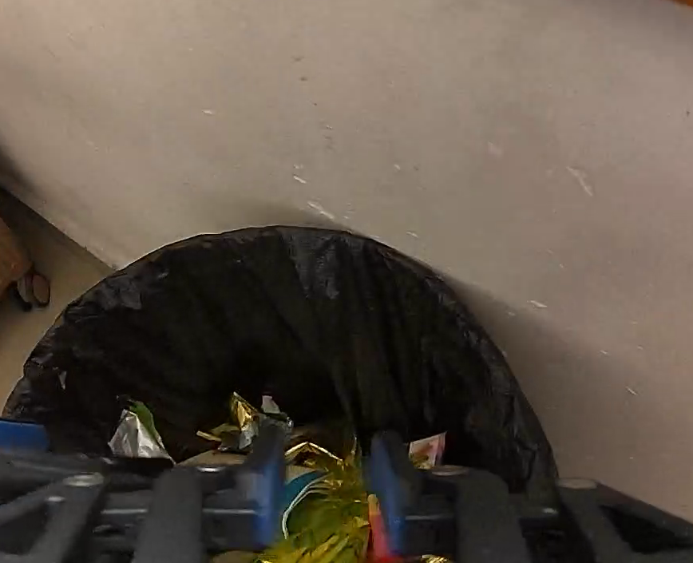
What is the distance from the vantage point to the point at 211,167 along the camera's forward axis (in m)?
0.335

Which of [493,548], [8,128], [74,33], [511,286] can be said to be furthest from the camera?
[8,128]

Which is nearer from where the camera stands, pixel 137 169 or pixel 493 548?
pixel 493 548

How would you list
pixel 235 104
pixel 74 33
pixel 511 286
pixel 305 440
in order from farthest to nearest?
pixel 305 440, pixel 74 33, pixel 235 104, pixel 511 286

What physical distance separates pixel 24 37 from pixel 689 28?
40.8 centimetres

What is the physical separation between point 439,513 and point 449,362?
204 mm

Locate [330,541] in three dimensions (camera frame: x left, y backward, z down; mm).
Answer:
(9, -331, 155)

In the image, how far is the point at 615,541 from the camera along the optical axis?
66mm

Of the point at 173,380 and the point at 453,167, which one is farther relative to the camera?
the point at 173,380

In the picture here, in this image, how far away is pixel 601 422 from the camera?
269 mm

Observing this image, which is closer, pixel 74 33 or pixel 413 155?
pixel 413 155

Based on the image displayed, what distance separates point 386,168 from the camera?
0.232 metres

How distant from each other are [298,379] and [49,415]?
165 mm

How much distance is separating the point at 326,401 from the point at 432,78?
25.8 cm

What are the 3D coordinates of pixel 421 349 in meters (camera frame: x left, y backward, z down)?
(-0.039, -0.301, 0.034)

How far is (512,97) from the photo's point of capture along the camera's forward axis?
0.536 ft

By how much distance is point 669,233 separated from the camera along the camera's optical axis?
162 millimetres

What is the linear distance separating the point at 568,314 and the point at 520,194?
62 mm

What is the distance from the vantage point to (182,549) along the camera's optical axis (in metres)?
0.067

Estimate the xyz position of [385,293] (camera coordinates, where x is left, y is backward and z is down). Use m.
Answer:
(-0.019, -0.296, 0.006)

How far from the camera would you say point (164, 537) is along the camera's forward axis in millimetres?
70

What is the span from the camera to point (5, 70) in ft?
1.439

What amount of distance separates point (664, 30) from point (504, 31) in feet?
0.147
